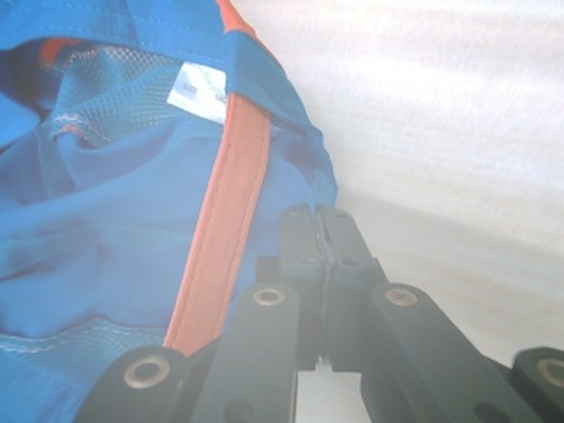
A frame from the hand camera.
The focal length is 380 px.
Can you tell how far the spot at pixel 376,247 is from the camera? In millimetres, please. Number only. 125
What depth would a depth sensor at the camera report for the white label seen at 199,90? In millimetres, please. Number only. 142
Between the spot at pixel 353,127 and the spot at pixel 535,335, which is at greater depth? spot at pixel 353,127
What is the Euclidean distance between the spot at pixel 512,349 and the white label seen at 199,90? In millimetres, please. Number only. 132
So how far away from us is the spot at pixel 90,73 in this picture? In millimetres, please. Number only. 167
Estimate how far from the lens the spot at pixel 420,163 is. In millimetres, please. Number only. 124
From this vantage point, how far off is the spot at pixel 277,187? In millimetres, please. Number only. 116
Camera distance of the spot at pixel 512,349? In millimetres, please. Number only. 108
